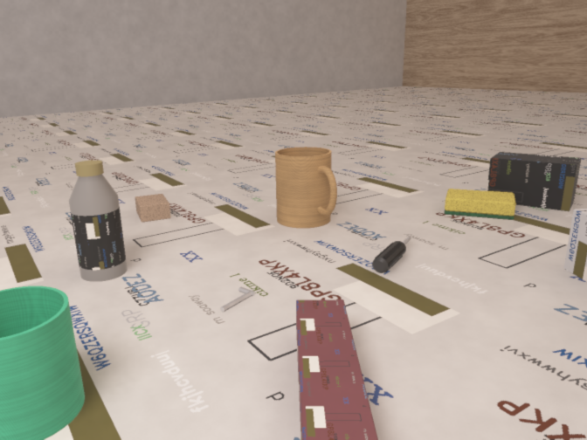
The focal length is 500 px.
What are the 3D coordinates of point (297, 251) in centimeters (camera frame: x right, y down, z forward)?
(0.5, 4.2, 65.4)

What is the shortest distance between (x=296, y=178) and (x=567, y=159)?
446 mm

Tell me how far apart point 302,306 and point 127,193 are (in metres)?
0.631

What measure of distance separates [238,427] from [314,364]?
6.9 cm

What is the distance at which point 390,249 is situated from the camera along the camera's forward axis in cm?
60.5

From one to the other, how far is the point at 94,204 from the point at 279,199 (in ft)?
0.951

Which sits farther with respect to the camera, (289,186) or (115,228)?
(289,186)

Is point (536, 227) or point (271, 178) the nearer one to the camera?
point (536, 227)

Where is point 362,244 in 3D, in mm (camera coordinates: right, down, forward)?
(92, 32, 679)

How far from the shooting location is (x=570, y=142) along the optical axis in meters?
1.397

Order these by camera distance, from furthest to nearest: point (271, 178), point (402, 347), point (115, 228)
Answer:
point (271, 178), point (115, 228), point (402, 347)

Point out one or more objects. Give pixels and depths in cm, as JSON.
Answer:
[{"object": "bottle", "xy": [97, 224], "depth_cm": 54.9}, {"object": "sponge", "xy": [480, 203], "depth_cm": 77.6}, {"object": "box", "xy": [535, 179], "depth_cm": 81.7}, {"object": "screwdriver", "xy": [390, 256], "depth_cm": 59.0}]

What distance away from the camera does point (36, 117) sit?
2.412 m

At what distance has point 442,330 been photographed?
465mm

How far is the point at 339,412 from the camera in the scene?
306 mm

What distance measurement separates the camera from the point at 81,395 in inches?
14.20

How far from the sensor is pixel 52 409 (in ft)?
1.081

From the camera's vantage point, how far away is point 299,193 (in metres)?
0.727
